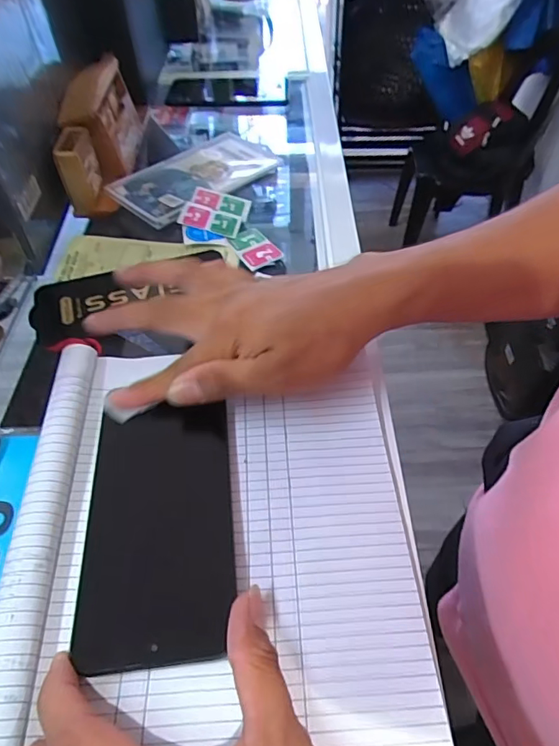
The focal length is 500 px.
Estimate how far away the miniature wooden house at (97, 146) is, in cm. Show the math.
Opposite edges: (110, 55), (87, 217)
Real size ≈ 16.6 cm
Size in the image = √((110 - 87)² + (217 - 55)²) = 164 px
Depth = focal length · real size / size in the image = 500 · 16.6 / 164 = 50.6 cm
